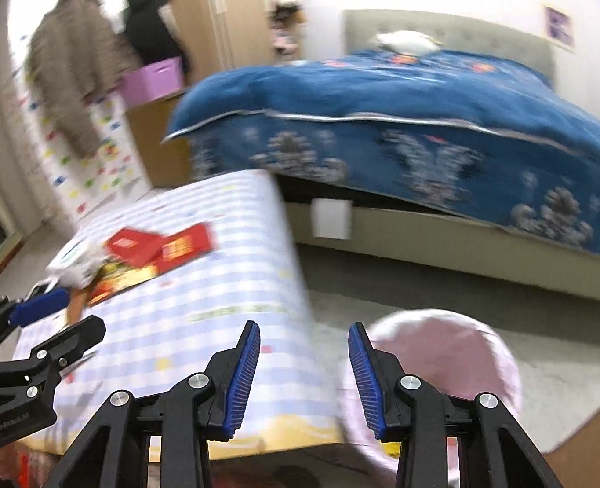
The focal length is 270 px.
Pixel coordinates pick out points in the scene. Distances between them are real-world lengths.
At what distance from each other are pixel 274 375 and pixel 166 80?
5.476 ft

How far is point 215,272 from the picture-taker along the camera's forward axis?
11.78 inches

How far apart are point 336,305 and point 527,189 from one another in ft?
1.91

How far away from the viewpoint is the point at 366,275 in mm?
828

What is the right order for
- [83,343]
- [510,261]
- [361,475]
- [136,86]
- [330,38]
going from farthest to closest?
[330,38], [136,86], [510,261], [361,475], [83,343]

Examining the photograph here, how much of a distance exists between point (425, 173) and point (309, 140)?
0.24 metres

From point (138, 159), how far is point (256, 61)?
40.71 inches

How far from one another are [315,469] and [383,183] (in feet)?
2.02

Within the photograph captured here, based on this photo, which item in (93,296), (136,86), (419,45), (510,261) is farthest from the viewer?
(419,45)

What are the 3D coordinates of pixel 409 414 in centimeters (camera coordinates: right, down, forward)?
(3.1, 4.8, 6.1)

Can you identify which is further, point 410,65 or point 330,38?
point 330,38

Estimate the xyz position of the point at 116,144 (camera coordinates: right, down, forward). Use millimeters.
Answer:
(-1148, -646, 1336)

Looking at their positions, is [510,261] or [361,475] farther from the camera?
[510,261]

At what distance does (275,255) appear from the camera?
34.8 cm

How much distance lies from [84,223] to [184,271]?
149.2 centimetres

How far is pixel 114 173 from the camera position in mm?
1373

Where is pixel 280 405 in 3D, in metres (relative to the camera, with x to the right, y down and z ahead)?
(-0.016, 0.124, 0.182)

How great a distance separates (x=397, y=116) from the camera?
1.373ft

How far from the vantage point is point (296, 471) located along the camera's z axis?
415 millimetres

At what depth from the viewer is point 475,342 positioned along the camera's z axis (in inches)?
13.62

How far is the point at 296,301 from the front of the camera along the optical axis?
31.3cm

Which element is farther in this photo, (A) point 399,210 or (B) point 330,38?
(B) point 330,38

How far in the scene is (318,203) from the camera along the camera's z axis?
638 mm
